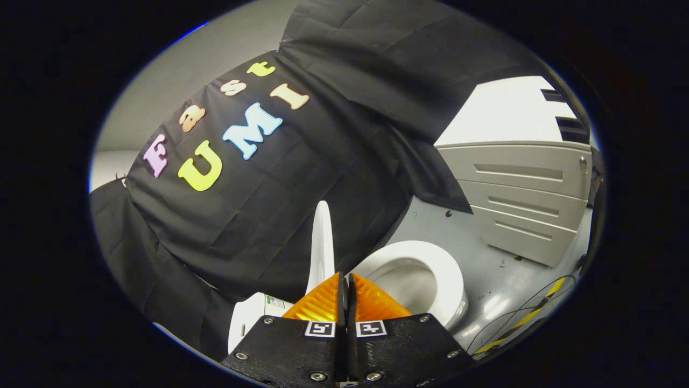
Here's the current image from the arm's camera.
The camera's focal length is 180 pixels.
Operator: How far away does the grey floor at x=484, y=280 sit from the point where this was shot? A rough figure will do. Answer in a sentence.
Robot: The distance between the lens and the grey floor at x=484, y=280 is 48 cm.
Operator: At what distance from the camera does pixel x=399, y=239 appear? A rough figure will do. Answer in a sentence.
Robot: In this image, the depth of pixel x=399, y=239 is roughly 104 cm.
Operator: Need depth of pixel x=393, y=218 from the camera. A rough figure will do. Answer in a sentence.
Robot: The camera sees pixel x=393, y=218 at a depth of 128 cm.
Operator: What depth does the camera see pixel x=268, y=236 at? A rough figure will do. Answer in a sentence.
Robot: Measured from the camera, pixel x=268, y=236 is 101 cm away.
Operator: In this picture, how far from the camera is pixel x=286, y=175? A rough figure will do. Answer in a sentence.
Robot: The camera sees pixel x=286, y=175 at a depth of 105 cm.
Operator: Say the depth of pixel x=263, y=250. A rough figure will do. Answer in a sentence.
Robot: The z-distance from the camera to pixel x=263, y=250 is 98 cm.
